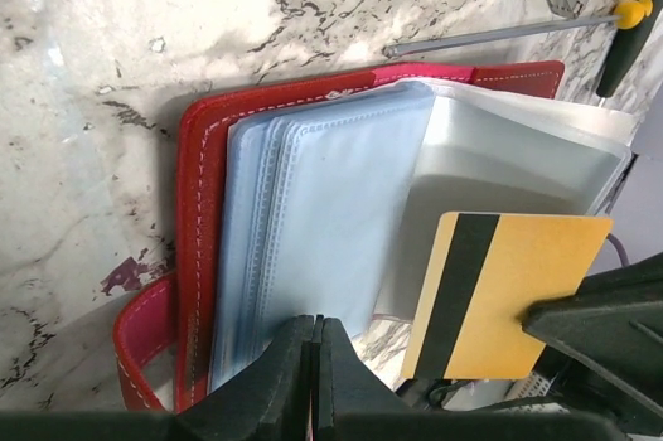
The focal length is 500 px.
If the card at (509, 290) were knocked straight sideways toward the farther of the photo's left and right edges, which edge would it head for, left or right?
left

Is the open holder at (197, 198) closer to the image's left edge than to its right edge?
yes

